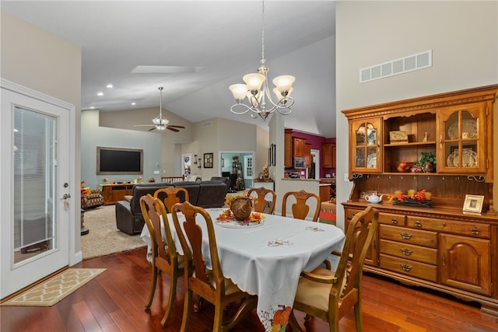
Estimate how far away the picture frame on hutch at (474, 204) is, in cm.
244.7
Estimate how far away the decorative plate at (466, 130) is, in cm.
251.2
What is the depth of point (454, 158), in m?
2.52
